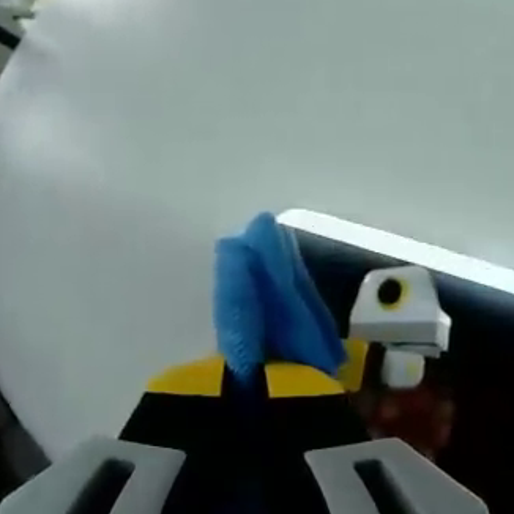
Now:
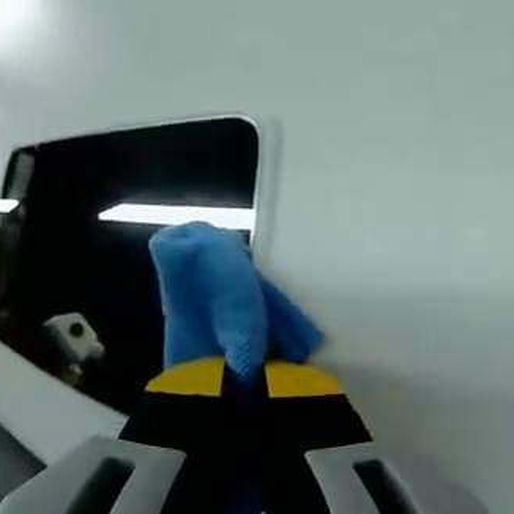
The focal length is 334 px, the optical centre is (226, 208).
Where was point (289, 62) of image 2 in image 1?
out of view
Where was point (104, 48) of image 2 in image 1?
[495, 101]
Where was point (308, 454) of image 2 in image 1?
on the gripper
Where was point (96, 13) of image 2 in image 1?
[440, 16]
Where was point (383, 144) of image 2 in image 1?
out of view
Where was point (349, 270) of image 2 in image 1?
out of view
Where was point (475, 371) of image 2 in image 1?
out of view
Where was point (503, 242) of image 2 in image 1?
out of view
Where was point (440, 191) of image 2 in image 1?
out of view
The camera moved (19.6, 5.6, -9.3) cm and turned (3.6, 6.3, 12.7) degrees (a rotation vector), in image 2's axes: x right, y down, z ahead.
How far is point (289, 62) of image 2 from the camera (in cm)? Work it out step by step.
Same point in image 1: out of view, so can't triangulate
Estimated depth ≈ 15.6 cm
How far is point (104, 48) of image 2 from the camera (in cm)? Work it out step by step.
Same point in image 1: (495, 101)
Lens distortion: too large to triangulate
Estimated depth ≈ 22.5 cm
